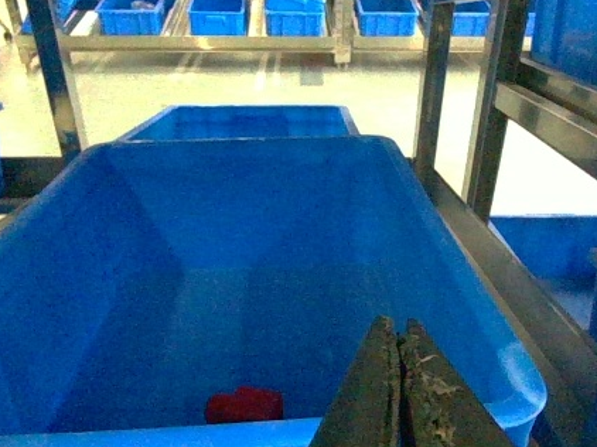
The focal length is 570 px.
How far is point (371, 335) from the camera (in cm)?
9.0
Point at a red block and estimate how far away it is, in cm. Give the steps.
Location: (244, 403)
Endpoints: (207, 406), (282, 402)
Size in the image = √((282 - 207)² + (406 - 402)²) = 75 px
Physical size ≈ 5.9 cm
Distance from the camera = focal length · physical size / size in the image = 570 · 5.9 / 75 = 44.8 cm
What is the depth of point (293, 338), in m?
0.57
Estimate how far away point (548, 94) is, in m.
0.88
